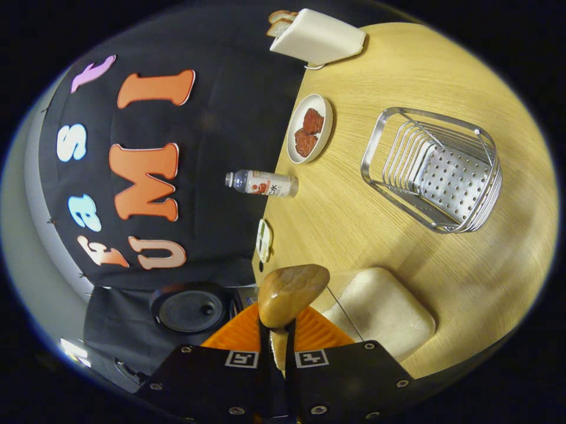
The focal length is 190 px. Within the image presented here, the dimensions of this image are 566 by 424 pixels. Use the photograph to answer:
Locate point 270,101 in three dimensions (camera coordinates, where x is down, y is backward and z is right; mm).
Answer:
(-448, -568, -40)

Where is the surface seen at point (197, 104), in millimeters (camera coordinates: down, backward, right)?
(-425, -505, -287)

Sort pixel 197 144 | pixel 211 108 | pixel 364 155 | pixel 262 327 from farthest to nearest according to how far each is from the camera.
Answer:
pixel 197 144 → pixel 211 108 → pixel 364 155 → pixel 262 327

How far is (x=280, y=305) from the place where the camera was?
9.0 centimetres

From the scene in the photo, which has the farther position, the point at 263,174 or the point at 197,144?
the point at 197,144

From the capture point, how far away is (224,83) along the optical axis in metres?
0.483

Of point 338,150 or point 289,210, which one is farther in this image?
point 289,210

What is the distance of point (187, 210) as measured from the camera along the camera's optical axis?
74.8cm

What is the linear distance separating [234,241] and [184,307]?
1.768 feet

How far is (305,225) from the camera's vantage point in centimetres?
49.9

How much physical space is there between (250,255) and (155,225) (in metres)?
0.547

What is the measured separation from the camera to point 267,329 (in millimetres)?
91

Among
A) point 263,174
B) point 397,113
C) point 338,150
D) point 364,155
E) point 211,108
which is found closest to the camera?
point 397,113

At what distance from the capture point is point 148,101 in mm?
427

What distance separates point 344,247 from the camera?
337 millimetres

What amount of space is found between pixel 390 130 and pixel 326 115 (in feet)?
0.535

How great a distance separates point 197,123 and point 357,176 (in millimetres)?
565

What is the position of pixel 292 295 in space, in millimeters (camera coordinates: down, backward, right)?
(49, -90, 5)

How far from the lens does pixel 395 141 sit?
22.3 cm

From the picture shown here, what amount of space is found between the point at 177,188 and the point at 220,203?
19.9 centimetres

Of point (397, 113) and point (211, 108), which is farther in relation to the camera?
point (211, 108)

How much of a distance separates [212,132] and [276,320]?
26.73 inches

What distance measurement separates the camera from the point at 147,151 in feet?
1.773
